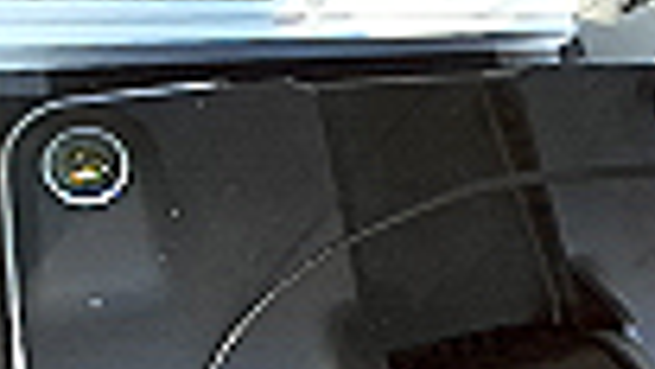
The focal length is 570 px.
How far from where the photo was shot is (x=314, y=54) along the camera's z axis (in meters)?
0.712

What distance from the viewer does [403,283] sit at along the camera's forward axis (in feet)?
1.505

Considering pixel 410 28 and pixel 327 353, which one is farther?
pixel 410 28

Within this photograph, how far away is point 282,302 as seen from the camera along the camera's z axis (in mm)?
408

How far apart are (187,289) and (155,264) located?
0.090 feet

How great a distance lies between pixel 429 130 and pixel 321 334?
0.220m

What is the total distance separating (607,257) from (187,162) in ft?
1.177

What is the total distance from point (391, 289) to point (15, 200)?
10.68 inches

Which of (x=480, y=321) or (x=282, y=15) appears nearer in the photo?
(x=480, y=321)

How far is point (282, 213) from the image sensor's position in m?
0.428

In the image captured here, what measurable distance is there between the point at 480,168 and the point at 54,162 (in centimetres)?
34.3

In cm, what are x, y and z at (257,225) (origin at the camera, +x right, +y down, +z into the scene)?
(-5.0, 3.1, 42.1)

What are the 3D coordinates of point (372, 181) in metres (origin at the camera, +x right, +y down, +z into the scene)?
(0.039, -0.002, 0.491)

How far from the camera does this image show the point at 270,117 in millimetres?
451

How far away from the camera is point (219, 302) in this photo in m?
0.400

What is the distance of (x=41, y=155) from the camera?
0.401 meters

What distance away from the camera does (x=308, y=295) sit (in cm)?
41.3

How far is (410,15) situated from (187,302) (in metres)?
0.473

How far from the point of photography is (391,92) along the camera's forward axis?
1.749 ft

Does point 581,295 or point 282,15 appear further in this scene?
point 282,15

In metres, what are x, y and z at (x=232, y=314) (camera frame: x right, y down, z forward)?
(-0.066, 0.091, 0.399)
